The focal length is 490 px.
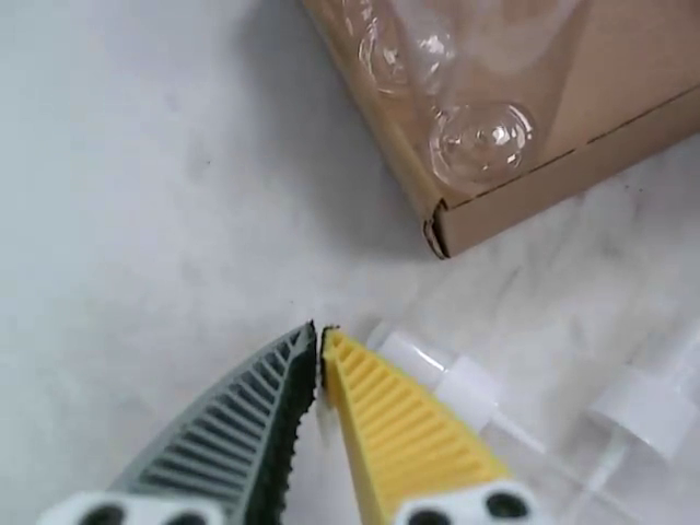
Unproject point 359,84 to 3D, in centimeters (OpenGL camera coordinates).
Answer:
(0.2, 5.2, -14.4)

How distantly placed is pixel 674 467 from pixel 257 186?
0.17 metres

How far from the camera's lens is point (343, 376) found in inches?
4.46

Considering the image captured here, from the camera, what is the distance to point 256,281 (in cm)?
18.7

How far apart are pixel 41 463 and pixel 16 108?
16.7cm

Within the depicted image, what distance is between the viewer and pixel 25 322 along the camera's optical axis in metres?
0.20

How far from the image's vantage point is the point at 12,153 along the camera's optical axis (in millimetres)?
233

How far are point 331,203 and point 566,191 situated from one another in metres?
0.08

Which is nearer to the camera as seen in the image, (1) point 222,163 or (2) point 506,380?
(2) point 506,380

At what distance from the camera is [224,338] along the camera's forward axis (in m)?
0.18

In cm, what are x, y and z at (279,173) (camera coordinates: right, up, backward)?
(-2.9, 3.6, -19.7)

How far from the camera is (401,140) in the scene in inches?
5.13

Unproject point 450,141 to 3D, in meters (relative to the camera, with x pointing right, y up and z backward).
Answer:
(0.036, 0.044, -0.180)

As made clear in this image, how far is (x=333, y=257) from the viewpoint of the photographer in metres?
0.18

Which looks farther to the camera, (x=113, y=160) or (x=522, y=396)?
(x=113, y=160)

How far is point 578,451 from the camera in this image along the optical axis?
0.15m

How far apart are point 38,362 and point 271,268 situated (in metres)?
0.10

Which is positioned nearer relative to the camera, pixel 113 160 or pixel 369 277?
pixel 369 277

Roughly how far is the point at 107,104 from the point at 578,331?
0.22m

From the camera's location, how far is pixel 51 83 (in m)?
0.24

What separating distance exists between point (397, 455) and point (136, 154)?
0.18 meters
